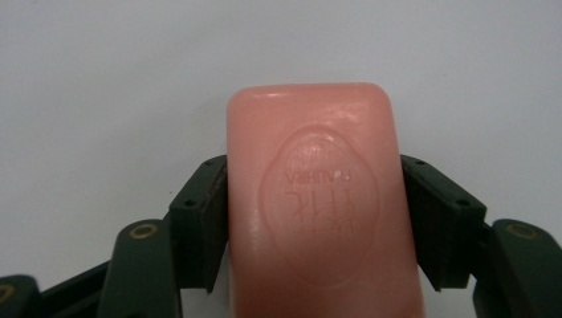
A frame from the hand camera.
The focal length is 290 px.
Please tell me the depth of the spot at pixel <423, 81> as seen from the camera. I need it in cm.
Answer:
12.1cm
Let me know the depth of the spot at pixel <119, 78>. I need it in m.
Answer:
0.121m
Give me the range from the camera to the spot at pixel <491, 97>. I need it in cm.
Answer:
12.0cm
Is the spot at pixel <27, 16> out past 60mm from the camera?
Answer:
yes
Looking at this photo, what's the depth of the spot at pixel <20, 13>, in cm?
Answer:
12.8cm
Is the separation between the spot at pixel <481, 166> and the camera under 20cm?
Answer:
yes
